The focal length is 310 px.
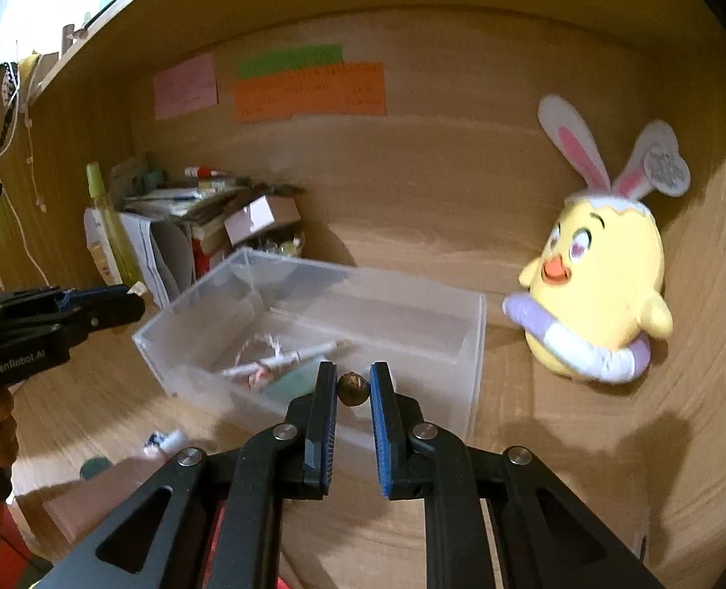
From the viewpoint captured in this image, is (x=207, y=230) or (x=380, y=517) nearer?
(x=380, y=517)

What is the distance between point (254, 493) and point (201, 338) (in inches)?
10.29

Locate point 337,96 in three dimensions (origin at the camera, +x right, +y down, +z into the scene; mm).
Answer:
(-28, -230, 304)

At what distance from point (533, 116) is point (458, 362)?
0.27 meters

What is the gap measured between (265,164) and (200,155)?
0.12m

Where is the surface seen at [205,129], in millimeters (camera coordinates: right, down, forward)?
(-231, -247, 366)

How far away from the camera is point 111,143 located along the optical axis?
1.165ft

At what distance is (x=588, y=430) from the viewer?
0.20m

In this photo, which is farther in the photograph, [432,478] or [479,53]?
[479,53]

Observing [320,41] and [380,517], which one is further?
[320,41]

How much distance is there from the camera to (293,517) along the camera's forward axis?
0.17 metres

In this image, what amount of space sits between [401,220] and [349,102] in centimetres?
15.7

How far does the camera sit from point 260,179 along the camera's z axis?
1.286 ft

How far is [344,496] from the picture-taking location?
182mm

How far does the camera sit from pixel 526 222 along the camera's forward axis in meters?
0.32

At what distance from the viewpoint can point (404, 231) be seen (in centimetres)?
37.6

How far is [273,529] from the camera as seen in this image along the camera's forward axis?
0.146ft
